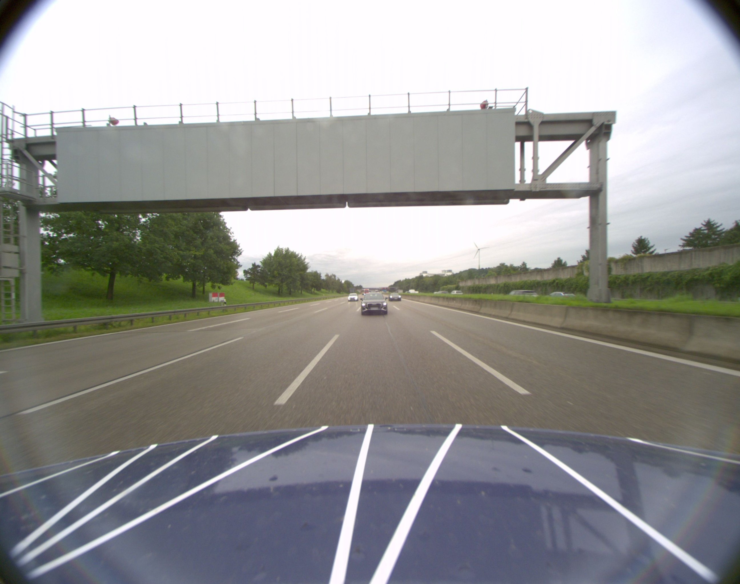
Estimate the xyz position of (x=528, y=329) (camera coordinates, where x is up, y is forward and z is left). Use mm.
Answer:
(-1330, 9878, -5967)

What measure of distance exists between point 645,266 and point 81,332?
54.6 metres

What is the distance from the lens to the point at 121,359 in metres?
7.32

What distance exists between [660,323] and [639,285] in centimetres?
4092

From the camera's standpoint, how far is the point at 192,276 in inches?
1240

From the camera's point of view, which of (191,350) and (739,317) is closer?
(739,317)

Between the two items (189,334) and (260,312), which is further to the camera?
(260,312)

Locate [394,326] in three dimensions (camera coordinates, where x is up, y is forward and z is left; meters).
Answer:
(-1.48, 12.23, -1.10)

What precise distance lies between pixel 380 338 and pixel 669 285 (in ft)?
137

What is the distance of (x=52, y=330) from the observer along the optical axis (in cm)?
1032

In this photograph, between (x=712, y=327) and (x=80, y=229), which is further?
(x=80, y=229)

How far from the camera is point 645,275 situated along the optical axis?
33.7 m

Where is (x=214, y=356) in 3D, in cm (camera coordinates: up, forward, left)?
(-174, 739, 446)

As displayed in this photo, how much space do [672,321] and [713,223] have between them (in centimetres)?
6131

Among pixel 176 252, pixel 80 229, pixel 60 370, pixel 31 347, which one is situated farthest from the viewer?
pixel 176 252

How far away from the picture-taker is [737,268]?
24.5m

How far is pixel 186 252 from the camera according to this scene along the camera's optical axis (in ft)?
95.9

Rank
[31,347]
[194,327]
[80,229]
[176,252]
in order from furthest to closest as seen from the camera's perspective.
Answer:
[176,252] > [80,229] > [194,327] > [31,347]

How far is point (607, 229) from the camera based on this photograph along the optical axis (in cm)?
962

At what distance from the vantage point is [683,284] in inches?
1161

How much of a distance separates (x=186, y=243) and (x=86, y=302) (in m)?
11.0

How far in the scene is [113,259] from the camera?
2082 cm

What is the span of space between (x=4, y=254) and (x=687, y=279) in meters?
53.0
